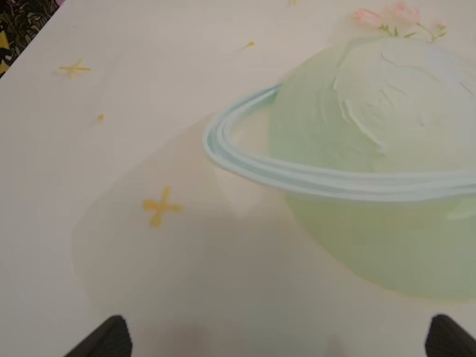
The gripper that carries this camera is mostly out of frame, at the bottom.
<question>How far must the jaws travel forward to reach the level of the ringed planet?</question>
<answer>122 millimeters</answer>
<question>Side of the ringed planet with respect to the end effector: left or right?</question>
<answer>right</answer>
